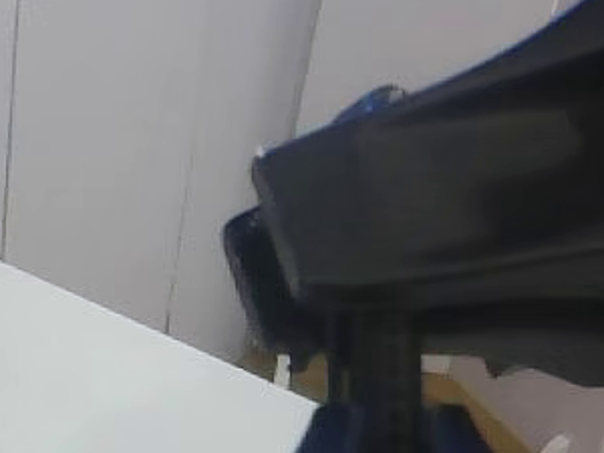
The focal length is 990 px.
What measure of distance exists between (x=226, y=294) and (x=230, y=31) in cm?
54.2

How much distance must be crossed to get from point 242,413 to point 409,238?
0.605 metres

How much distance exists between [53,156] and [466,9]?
2.448 feet

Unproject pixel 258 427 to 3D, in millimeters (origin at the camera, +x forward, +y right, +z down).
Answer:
(697, -30, 141)

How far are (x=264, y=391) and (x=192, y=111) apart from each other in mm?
852

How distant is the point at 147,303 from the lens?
1624 millimetres

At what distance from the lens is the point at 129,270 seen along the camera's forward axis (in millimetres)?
1540

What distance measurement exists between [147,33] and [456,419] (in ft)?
4.245

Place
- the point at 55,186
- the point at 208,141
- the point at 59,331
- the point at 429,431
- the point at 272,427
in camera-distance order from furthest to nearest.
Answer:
1. the point at 208,141
2. the point at 55,186
3. the point at 59,331
4. the point at 272,427
5. the point at 429,431

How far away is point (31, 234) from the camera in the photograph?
130.0cm

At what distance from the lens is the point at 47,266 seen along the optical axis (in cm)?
135.5

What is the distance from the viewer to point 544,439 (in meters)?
1.903

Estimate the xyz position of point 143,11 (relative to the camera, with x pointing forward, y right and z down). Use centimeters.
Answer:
(132.9, -20.8, -28.5)

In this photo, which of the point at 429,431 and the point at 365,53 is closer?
the point at 429,431

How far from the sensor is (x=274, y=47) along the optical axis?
5.500 feet

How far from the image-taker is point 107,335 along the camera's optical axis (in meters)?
0.773

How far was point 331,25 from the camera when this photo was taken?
68.24 inches

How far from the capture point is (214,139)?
5.301ft

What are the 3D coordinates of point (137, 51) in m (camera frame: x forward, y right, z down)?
(1.353, -0.220, -0.236)

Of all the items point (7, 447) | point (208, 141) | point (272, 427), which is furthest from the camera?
point (208, 141)

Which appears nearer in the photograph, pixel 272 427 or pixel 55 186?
pixel 272 427

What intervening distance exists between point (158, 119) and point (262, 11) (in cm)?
27.8

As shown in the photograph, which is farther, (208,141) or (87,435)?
(208,141)
